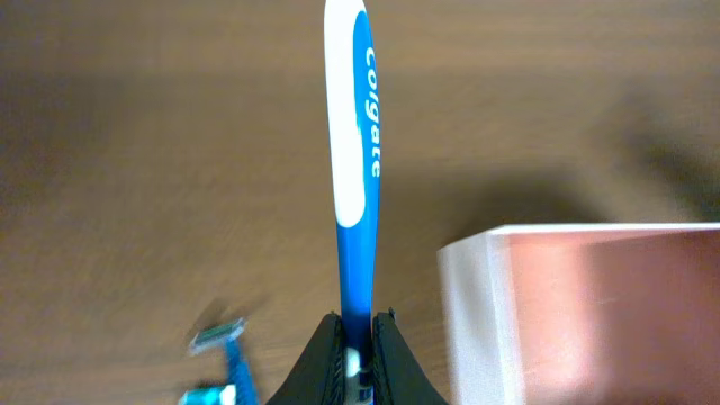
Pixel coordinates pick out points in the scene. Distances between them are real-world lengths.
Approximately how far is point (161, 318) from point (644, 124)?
48.7 centimetres

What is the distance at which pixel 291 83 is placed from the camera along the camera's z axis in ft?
1.104

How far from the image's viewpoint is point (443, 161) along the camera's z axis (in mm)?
336

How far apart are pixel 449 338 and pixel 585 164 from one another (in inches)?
8.55

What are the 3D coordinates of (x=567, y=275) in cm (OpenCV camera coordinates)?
(18.4, 6.4, 32.2)

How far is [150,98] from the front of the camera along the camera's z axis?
315 mm

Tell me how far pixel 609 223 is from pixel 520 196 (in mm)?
91

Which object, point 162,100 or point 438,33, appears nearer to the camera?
point 162,100

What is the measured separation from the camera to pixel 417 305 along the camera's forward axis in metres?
0.299

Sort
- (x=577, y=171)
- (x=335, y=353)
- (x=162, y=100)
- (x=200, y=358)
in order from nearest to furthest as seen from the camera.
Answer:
(x=335, y=353), (x=200, y=358), (x=162, y=100), (x=577, y=171)

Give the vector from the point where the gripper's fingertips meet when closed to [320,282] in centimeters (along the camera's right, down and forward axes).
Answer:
(-3.2, 3.0, 19.8)

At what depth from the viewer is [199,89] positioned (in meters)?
0.323

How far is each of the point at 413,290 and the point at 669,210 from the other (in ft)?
0.894

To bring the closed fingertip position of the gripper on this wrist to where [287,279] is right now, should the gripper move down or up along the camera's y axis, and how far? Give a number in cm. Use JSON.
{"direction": "down", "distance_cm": 2.7}

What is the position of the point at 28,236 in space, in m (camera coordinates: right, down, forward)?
(-0.252, 0.026, 0.275)

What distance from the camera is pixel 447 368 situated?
289 millimetres

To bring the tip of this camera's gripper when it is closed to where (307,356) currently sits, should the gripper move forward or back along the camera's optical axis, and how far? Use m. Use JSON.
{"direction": "back", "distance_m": 0.024}

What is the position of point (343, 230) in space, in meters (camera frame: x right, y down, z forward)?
(-0.004, 0.006, 0.080)

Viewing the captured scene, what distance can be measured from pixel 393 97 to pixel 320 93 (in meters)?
0.069

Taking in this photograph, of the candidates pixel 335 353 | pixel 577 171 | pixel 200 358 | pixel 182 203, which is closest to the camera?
pixel 335 353

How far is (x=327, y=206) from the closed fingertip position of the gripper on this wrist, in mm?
219

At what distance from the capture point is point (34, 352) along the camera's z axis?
257 millimetres

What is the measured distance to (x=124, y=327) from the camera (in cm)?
26.7

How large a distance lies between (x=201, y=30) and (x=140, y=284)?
23.2 centimetres

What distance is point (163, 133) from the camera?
0.309 metres

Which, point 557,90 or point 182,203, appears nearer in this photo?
point 182,203

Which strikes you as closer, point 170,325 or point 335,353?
point 335,353
